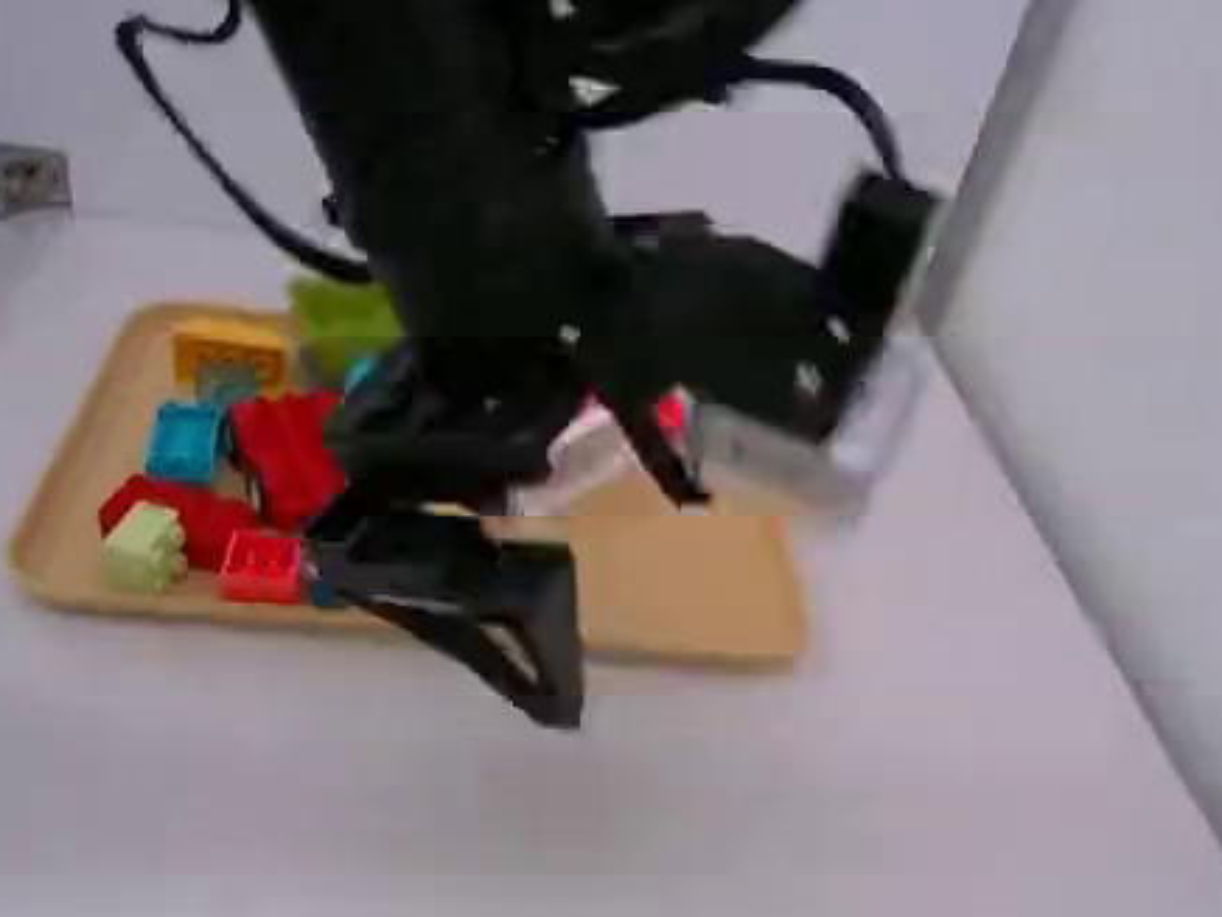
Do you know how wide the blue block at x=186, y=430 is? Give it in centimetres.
about 3.4 cm
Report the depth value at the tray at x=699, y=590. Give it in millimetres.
about 575 mm
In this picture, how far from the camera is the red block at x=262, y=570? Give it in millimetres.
about 492 mm
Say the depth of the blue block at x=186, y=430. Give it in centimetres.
about 55.6 cm
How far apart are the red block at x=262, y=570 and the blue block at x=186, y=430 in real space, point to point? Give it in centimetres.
about 11.4 cm
